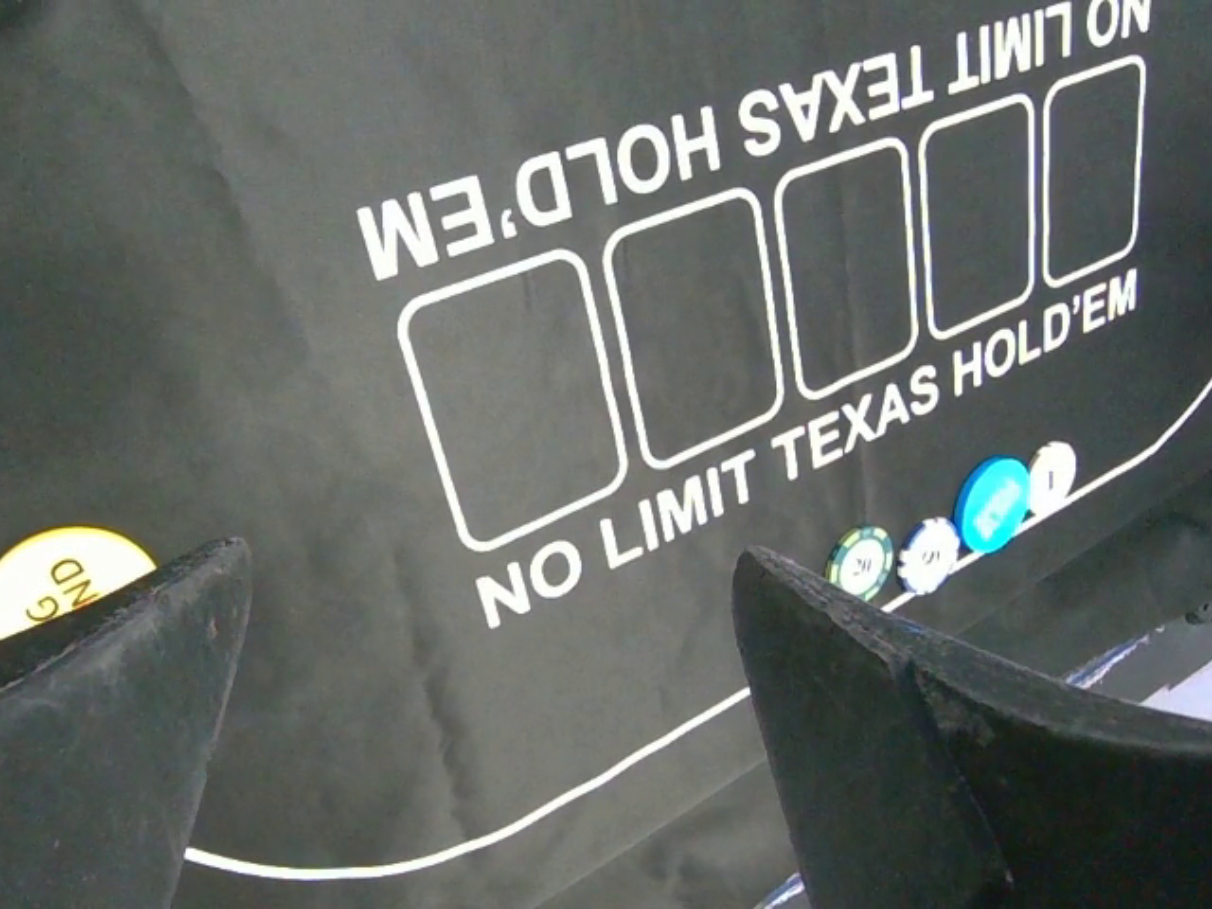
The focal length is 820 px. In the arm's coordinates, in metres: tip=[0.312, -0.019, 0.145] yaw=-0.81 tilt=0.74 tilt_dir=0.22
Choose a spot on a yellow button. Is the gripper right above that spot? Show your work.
Yellow button: pixel (71, 563)
Where the gripper would land: (319, 424)
Gap right in the picture ≈ -0.075 m
Gap up in the picture ≈ -0.034 m
Picture right, in the arm's axes = (cos(yaw), sin(yaw)) = (cos(-0.81), sin(-0.81)) = (0.689, -0.724)
Picture up, in the arm's axes = (-sin(yaw), cos(yaw)) = (0.724, 0.689)
Move = gap right × picture right + gap up × picture up = -0.075 × (0.689, -0.724) + (-0.034) × (0.724, 0.689) = (-0.076, 0.031) m
Target = tip + move = (0.312, -0.019) + (-0.076, 0.031) = (0.236, 0.012) m
Length of the move = √((-0.076)² + 0.031²) = 0.082 m
Lined up (within 0.02 m)? 0.082 ≥ 0.02, so no
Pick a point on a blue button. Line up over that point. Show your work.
Blue button: pixel (991, 506)
Where the gripper would land: (319, 424)
Gap right in the picture ≈ 0.334 m
Gap up in the picture ≈ -0.070 m
Picture right, in the arm's axes = (cos(yaw), sin(yaw)) = (cos(-0.81), sin(-0.81)) = (0.689, -0.724)
Picture up, in the arm's axes = (-sin(yaw), cos(yaw)) = (0.724, 0.689)
Move = gap right × picture right + gap up × picture up = 0.334 × (0.689, -0.724) + (-0.070) × (0.724, 0.689) = (0.179, -0.290) m
Target = tip + move = (0.312, -0.019) + (0.179, -0.290) = (0.491, -0.309) m
Length of the move = √(0.179² + (-0.290)²) = 0.341 m
Lined up before the move (within 0.02 m)? 0.341 ≥ 0.02, so no
